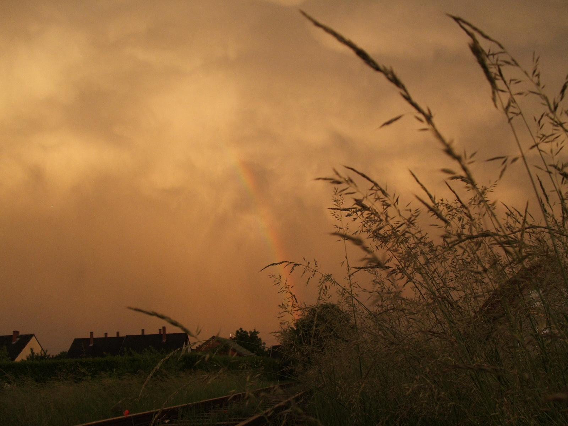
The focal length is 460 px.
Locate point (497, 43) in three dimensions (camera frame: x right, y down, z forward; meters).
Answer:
(0.92, -0.73, 1.95)

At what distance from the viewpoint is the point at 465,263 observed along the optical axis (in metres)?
2.56

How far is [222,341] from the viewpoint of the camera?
1.95 m

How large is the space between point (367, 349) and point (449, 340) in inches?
46.0

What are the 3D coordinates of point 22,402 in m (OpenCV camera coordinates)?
(-4.02, 2.92, 7.00)

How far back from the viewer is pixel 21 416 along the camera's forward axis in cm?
637

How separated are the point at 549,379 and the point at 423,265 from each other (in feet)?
2.54

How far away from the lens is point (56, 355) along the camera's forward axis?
34.2 m

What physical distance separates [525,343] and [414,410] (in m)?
1.17

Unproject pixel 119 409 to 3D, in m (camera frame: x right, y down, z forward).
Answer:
(-2.75, 3.28, 7.61)

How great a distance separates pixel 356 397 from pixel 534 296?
1.27 metres

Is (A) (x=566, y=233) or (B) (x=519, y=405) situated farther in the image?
(A) (x=566, y=233)

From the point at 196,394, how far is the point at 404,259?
7.20 metres

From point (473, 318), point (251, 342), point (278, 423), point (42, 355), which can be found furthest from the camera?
point (42, 355)

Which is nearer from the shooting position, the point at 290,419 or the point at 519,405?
the point at 519,405

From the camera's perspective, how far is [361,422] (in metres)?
3.19

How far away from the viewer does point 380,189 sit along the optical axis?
7.68 ft

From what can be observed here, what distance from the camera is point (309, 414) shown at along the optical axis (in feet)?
16.2

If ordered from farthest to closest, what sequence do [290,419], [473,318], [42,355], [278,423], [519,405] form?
[42,355] → [290,419] → [278,423] → [473,318] → [519,405]

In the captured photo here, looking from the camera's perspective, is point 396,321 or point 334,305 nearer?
point 396,321

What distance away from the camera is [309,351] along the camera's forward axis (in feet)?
12.7

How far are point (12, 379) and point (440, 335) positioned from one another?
11.1 meters

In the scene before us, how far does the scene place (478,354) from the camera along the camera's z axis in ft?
6.82
